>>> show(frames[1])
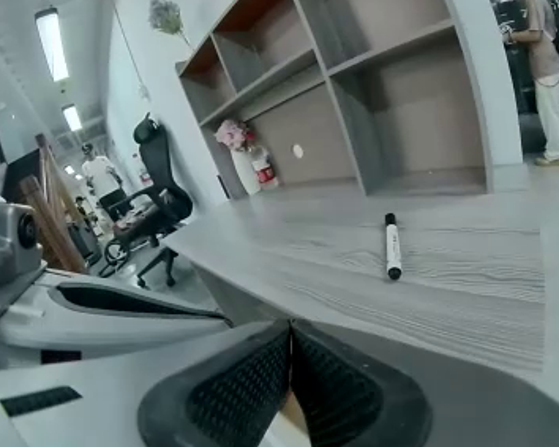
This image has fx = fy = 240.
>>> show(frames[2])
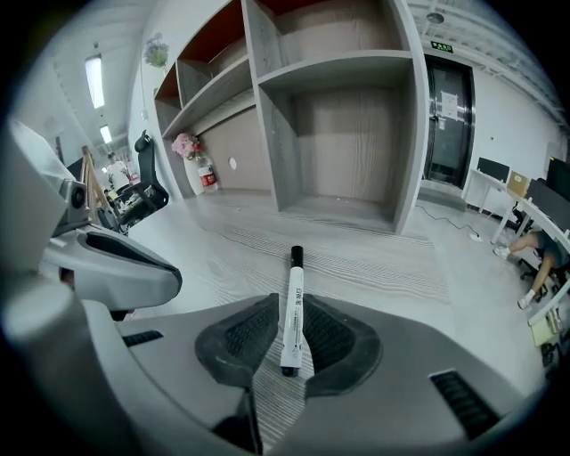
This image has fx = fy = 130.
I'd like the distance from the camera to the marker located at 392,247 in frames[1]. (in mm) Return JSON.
{"estimate_mm": 293}
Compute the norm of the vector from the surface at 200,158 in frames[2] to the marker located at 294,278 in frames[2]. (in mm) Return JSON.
{"estimate_mm": 661}
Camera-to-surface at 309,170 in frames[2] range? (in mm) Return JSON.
{"estimate_mm": 347}
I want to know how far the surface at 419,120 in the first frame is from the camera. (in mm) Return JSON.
{"estimate_mm": 446}
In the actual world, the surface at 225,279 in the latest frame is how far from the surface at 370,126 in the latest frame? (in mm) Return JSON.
{"estimate_mm": 394}
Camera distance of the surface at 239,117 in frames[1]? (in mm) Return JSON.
{"estimate_mm": 849}
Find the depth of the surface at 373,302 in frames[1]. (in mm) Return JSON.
{"estimate_mm": 243}
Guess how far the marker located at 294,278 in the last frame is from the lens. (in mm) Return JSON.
{"estimate_mm": 146}
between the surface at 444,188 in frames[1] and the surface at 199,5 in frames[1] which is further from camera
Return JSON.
{"estimate": "surface at 199,5 in frames[1]"}
